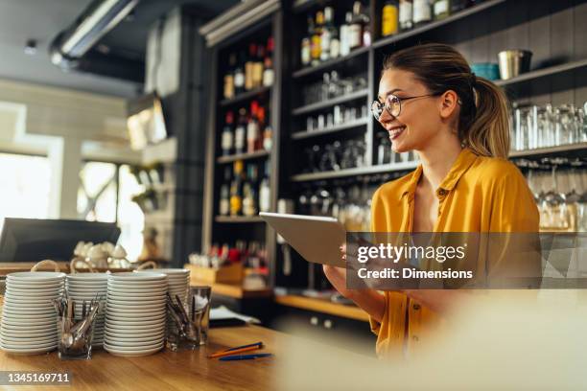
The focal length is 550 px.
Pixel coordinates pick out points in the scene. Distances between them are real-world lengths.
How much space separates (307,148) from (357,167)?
1.94 ft

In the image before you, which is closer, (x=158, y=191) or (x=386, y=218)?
(x=386, y=218)

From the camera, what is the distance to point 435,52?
4.26ft

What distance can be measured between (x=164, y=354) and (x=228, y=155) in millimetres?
2775

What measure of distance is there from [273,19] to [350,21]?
25.0 inches

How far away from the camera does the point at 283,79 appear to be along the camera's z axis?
3.33 m

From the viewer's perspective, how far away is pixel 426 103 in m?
1.29

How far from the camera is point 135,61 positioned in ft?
19.2

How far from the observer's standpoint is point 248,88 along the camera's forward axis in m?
3.74

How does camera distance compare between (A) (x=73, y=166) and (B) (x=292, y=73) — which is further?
(A) (x=73, y=166)

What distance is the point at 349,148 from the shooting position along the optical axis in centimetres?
300

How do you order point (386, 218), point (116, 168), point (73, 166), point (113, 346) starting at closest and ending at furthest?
point (113, 346) → point (386, 218) → point (73, 166) → point (116, 168)

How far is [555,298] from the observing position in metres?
1.16

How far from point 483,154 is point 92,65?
16.5ft

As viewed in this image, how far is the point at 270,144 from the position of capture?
3391mm

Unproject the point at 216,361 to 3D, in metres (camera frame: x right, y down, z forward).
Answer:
(-0.16, 0.35, 1.15)

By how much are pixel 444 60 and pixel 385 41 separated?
4.84 ft

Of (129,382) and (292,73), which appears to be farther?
(292,73)

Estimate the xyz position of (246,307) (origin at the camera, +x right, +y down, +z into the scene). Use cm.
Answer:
(-25, 61, 298)

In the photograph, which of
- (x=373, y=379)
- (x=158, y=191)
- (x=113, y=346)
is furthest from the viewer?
(x=158, y=191)

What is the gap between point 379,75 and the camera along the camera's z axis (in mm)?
2754

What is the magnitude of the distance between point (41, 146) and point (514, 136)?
6955 millimetres

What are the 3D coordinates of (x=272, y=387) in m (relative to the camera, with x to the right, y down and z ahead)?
(-0.04, 0.34, 0.97)
